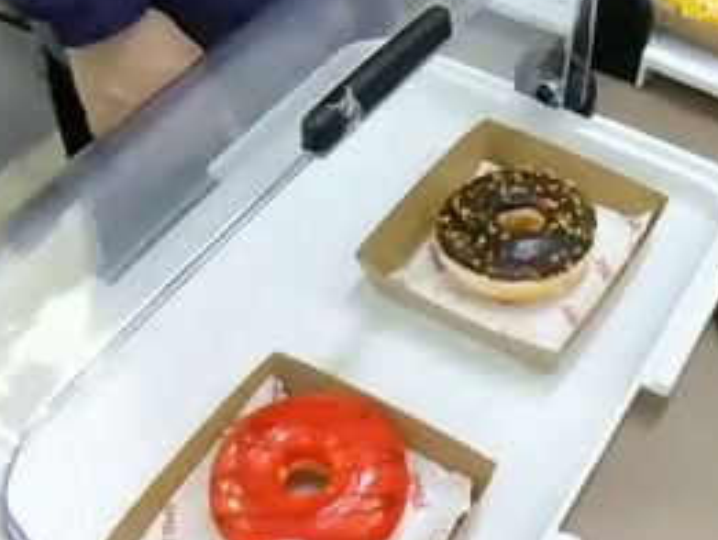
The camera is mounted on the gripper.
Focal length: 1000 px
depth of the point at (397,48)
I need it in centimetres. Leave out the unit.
38.5
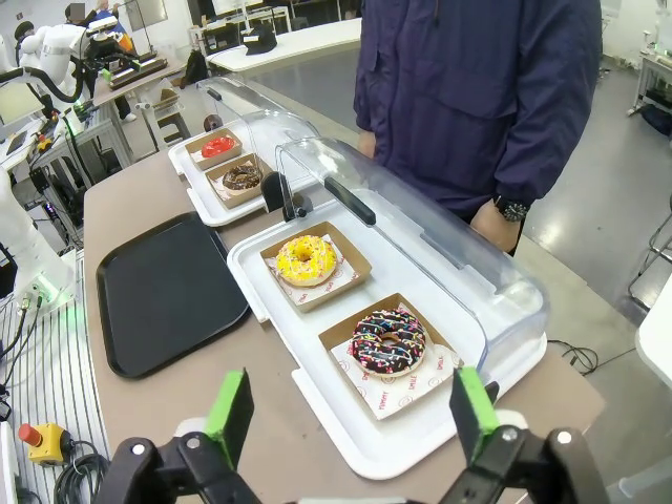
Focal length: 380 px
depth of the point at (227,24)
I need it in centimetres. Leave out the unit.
354.2
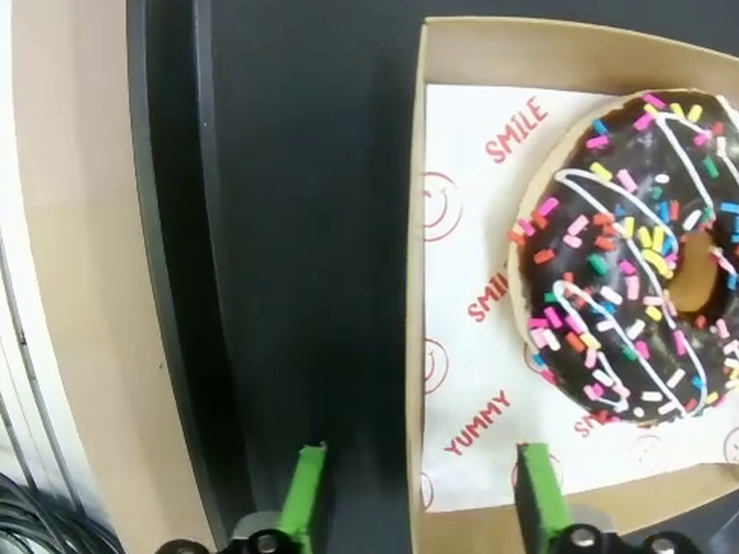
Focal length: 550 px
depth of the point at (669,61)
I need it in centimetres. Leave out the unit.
11.4
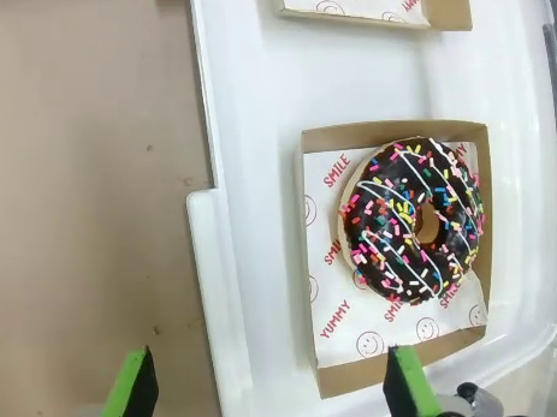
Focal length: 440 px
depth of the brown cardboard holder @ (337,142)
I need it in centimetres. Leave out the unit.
22.5
